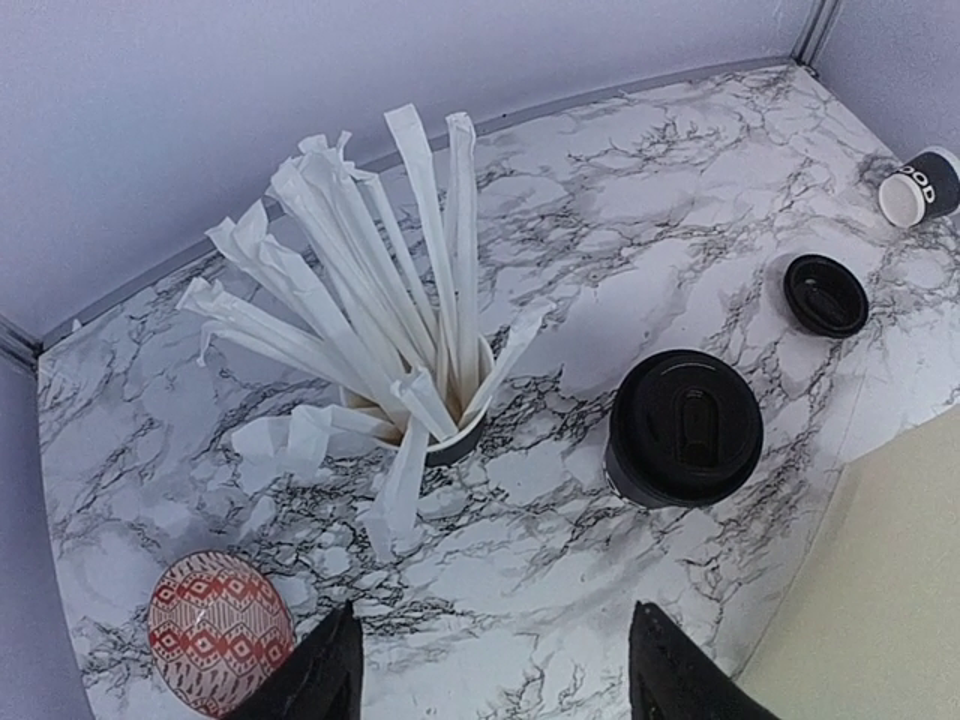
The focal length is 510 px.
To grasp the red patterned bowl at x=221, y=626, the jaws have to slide left.
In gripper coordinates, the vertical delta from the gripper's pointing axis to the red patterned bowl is 8.5 in down.
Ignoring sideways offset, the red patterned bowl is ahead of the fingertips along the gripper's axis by 5.5 in.
